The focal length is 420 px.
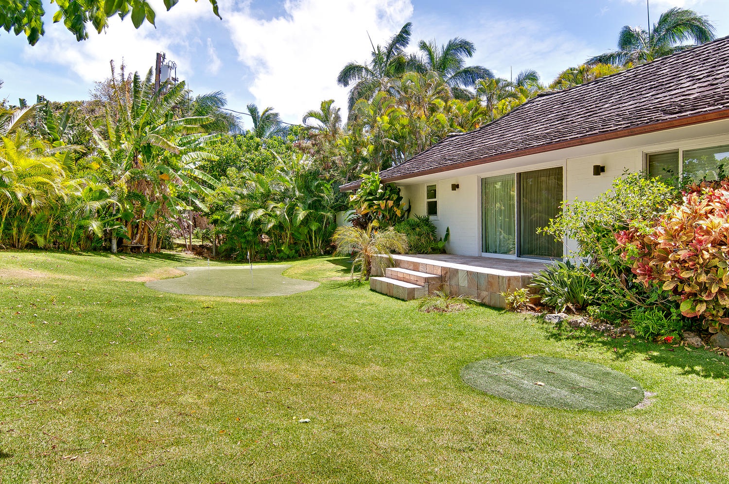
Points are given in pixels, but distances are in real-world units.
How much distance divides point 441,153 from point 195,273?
8.58 meters

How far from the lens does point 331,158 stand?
79.7 ft

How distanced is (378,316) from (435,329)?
117 cm

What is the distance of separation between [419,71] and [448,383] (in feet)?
111

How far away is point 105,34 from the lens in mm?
2744

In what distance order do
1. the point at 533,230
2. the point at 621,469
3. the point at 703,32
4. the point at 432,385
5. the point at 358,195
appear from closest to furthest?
the point at 621,469
the point at 432,385
the point at 533,230
the point at 358,195
the point at 703,32

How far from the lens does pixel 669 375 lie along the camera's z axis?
4.12 m

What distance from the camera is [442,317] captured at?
22.2ft

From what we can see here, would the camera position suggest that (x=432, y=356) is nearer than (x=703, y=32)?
Yes

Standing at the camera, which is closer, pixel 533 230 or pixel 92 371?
pixel 92 371

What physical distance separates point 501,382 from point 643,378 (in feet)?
4.58

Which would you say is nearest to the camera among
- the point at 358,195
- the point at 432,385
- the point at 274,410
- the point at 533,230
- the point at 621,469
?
the point at 621,469

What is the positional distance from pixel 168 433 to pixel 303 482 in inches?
44.7

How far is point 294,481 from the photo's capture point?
2.46 metres

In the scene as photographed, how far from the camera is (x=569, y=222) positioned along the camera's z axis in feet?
19.8

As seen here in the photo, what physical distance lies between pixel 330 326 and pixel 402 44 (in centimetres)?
3366

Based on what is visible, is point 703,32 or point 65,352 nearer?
point 65,352

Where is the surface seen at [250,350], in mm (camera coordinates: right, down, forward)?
(-1386, 1309, 5047)

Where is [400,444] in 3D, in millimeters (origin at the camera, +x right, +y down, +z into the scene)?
(251, 1404, 2891)

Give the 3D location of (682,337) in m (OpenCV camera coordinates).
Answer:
(3.88, 1.16, 5.09)

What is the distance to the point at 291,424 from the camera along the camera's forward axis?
315 cm

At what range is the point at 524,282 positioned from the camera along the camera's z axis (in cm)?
711

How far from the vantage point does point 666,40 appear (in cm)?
3109
